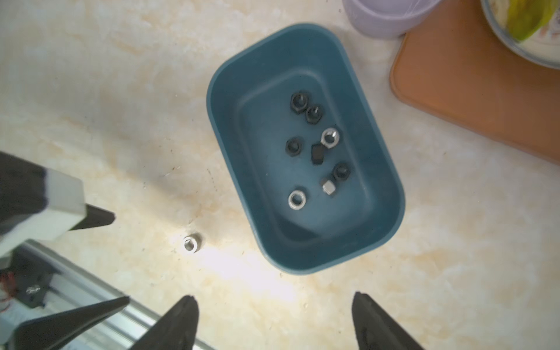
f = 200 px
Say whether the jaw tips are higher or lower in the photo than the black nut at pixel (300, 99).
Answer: Lower.
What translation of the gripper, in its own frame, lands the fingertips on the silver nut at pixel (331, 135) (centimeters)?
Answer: Right by 7.4 cm, up by 2.6 cm, forward by 20.7 cm.
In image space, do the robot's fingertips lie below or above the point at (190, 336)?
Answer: Above.
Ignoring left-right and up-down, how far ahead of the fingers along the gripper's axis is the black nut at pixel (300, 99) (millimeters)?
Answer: 227 mm.
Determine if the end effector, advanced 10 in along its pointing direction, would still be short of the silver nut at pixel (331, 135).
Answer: No.
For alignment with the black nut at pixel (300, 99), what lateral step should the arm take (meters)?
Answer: Right by 0.031 m.
